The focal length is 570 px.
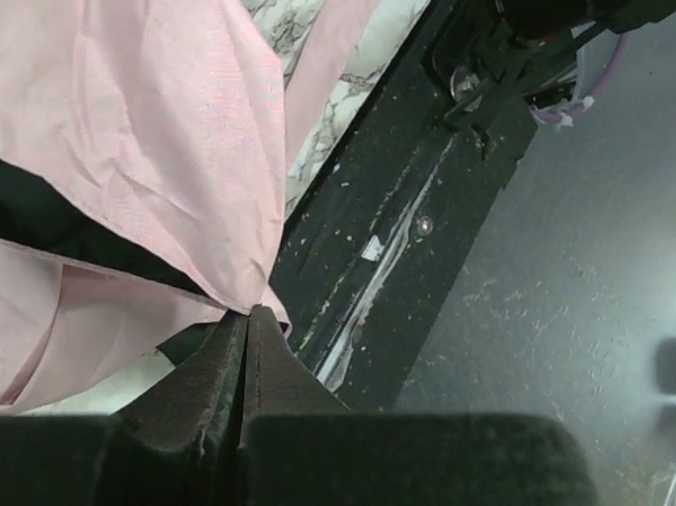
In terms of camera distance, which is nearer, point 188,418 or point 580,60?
point 188,418

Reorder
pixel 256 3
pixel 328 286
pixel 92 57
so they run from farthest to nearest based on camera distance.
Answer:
pixel 328 286, pixel 256 3, pixel 92 57

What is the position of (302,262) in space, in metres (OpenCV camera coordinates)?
(-0.020, 0.005, 0.317)

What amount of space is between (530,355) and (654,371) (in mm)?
200

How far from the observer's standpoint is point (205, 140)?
113mm

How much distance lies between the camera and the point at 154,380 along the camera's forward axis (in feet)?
0.87

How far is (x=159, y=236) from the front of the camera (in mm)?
114

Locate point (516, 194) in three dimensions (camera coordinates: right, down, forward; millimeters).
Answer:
(129, -43, 431)

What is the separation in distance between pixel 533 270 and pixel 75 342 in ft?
1.21

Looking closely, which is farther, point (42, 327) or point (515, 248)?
point (515, 248)

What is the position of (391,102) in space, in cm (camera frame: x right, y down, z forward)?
(3.3, -9.3, 35.6)

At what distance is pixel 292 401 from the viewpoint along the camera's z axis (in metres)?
0.08

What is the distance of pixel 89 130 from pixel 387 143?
26.6 centimetres

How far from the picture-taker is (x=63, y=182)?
0.10 meters

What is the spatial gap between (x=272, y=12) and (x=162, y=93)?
215mm

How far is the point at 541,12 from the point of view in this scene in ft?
1.24

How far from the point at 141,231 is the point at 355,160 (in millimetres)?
239

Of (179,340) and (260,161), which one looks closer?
(260,161)

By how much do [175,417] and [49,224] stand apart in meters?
0.09

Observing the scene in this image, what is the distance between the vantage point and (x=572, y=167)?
1.560 ft

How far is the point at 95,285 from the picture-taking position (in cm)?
15.1

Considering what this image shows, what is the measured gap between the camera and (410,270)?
0.36 metres

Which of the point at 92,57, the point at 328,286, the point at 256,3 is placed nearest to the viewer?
the point at 92,57
